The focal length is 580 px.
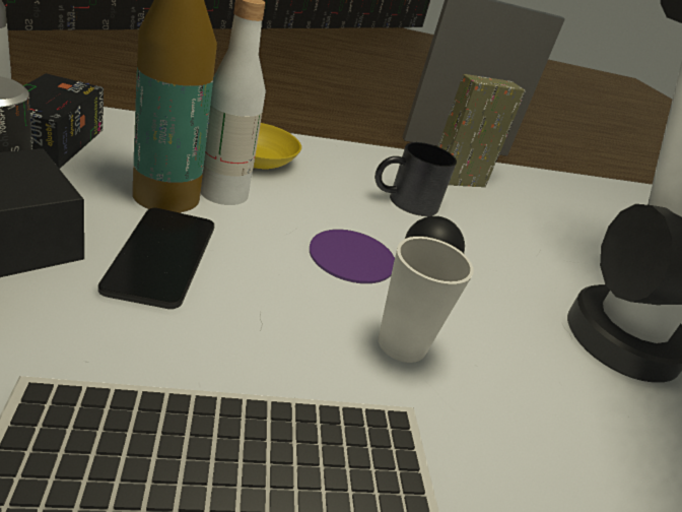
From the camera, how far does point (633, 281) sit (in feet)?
1.88

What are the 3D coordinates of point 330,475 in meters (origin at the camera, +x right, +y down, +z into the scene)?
(-0.007, 0.154, 0.403)

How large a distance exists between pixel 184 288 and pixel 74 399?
6.28 inches

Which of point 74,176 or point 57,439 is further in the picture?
point 74,176

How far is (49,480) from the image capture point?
361mm

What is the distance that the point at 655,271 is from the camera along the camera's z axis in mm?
547

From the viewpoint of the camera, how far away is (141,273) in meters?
0.55

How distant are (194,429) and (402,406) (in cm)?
16.8

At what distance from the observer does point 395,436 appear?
17.53 inches

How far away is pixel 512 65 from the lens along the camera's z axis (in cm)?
270.6

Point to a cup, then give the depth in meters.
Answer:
(421, 296), 0.491 meters

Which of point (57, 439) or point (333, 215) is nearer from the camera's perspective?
point (57, 439)

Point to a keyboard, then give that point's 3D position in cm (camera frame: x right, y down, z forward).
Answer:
(195, 453), at (-9.9, 13.4, 39.4)

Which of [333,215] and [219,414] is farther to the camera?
[333,215]

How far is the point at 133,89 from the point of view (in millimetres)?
2565

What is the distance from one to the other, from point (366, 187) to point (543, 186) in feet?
1.18

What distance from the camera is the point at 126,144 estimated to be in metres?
0.77

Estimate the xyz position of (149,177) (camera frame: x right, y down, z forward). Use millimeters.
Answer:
(-208, -86, 634)

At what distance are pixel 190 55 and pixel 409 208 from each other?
357 millimetres
